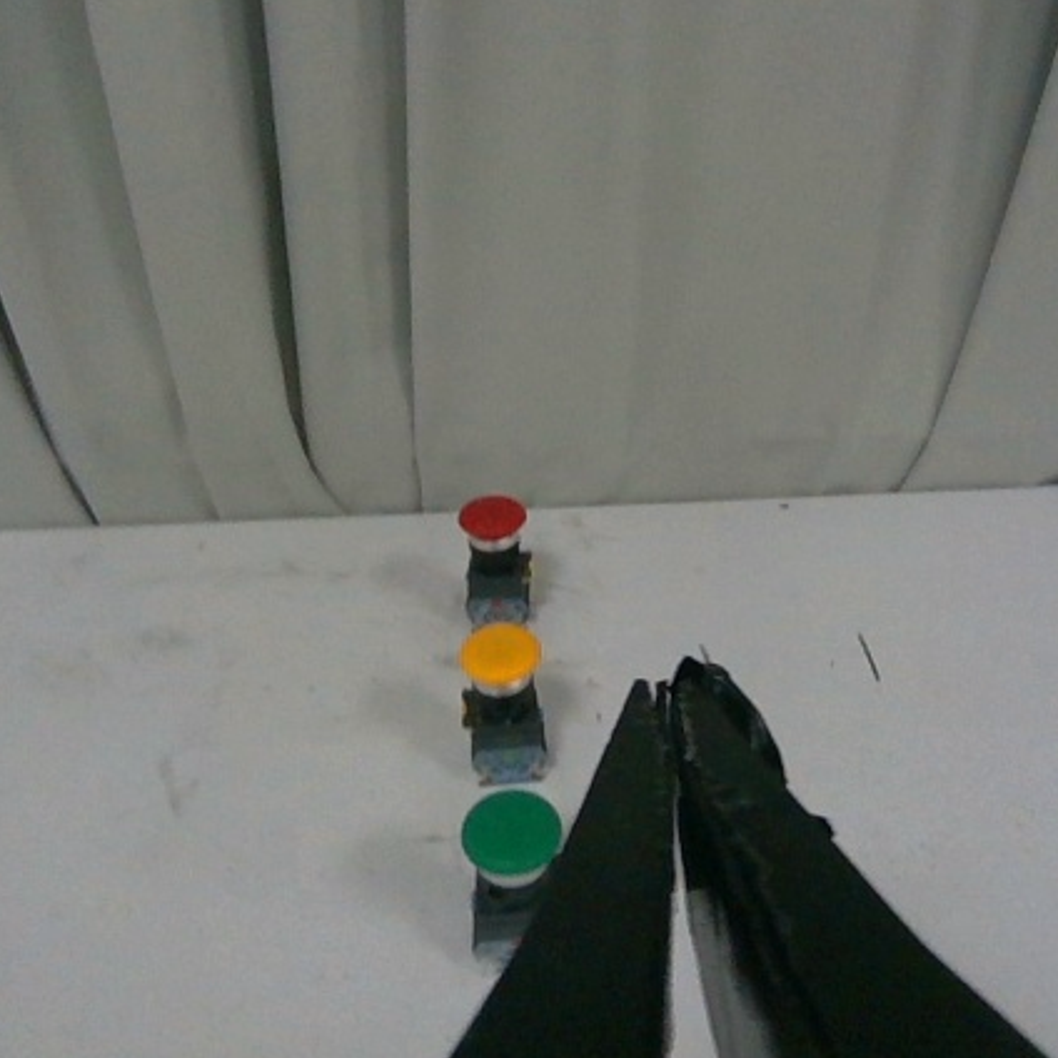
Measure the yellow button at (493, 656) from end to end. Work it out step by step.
Physical size: about 3.6 cm
Edges: (462, 656), (540, 656)
Size in pixels = 540 - 462 = 78 px
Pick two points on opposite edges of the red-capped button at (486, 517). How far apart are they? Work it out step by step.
Physical size: about 3.6 cm
Edges: (460, 517), (525, 517)
Size in pixels = 525 - 460 = 65 px
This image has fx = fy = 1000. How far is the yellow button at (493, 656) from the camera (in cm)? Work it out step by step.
Depth = focal length * physical size / size in pixels = 1000 * 3.6 / 78 = 46.2 cm
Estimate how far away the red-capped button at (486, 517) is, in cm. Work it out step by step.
Depth = focal length * physical size / size in pixels = 1000 * 3.6 / 65 = 55.4 cm
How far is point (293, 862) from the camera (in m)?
0.456
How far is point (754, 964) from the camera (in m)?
0.070
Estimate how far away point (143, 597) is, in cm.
62.6
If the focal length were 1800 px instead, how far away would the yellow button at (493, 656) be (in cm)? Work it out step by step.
Depth = focal length * physical size / size in pixels = 1800 * 3.6 / 78 = 83.1 cm
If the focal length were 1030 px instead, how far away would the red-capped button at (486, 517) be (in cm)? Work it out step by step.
Depth = focal length * physical size / size in pixels = 1030 * 3.6 / 65 = 57.0 cm
